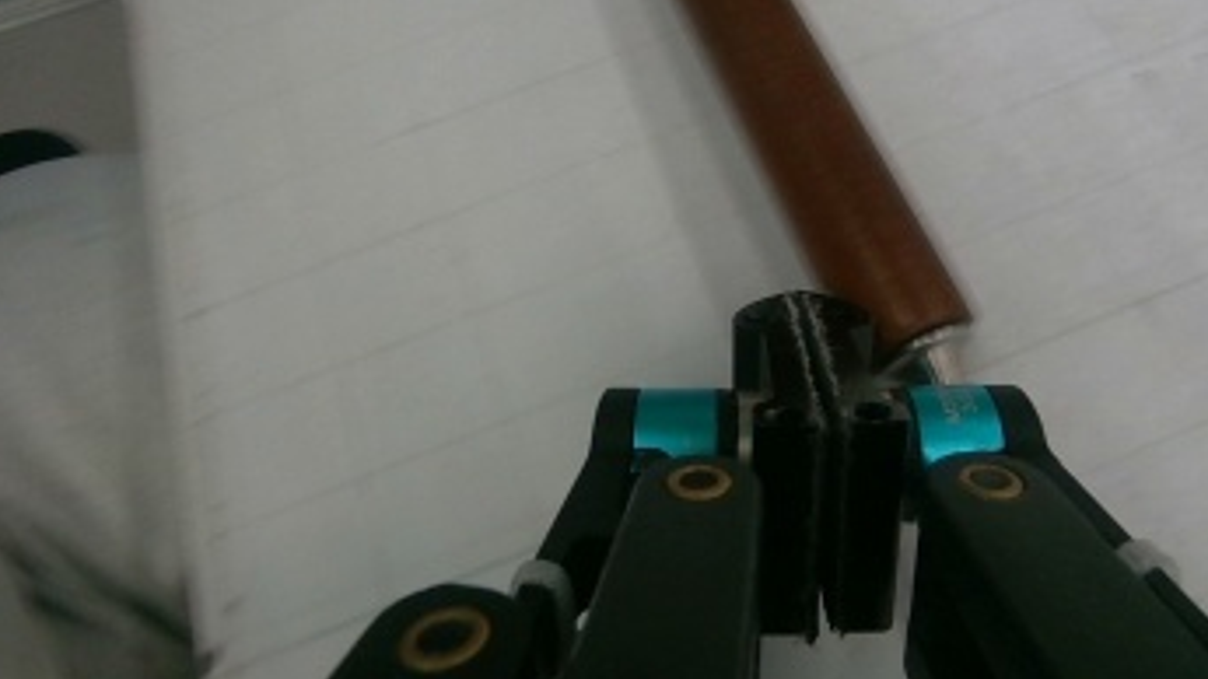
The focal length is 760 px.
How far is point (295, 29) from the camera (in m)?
0.15
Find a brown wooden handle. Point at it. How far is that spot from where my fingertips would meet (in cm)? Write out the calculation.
Where the fingertips would meet: pixel (778, 375), depth ≈ 11.2 cm
Brown wooden handle: pixel (856, 222), depth ≈ 10.8 cm
Forward = object depth − fingertip depth = 10.8 − 11.2 = -0.4 cm
Right of the fingertips ≈ 1.1 cm
Down from the fingertips ≈ -2.2 cm
Total distance = √(forward² + right² + down²) = √((-0.4)² + 1.1² + (-2.2)²) = 2.5 cm
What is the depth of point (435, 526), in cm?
11.2
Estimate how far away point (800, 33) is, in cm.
12.3
